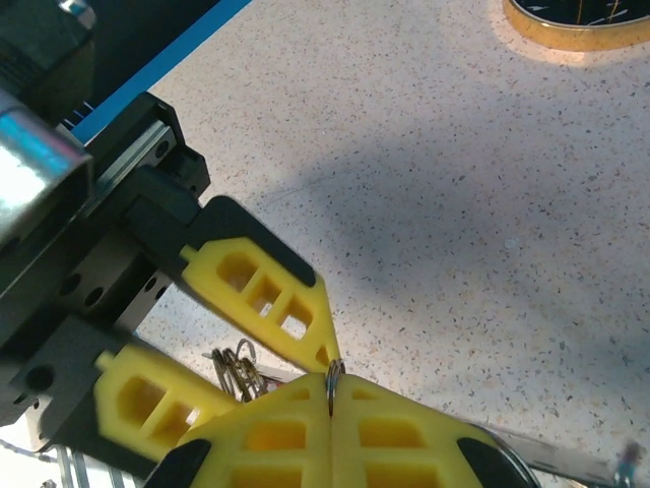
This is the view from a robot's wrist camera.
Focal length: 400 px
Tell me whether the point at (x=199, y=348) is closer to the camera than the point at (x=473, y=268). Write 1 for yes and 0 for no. 0
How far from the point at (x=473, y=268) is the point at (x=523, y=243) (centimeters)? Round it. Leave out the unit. 4
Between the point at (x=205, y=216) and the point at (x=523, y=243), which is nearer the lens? point at (x=205, y=216)
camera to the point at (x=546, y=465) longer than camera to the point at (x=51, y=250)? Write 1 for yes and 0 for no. 1
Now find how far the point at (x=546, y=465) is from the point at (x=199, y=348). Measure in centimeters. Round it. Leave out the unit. 25
